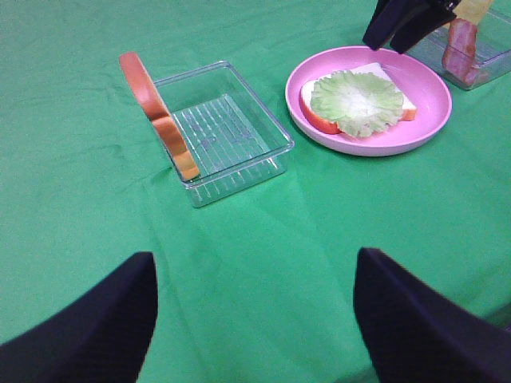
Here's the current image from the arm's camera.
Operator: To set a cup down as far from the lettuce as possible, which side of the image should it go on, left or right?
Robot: left
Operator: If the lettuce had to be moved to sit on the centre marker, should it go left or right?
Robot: left
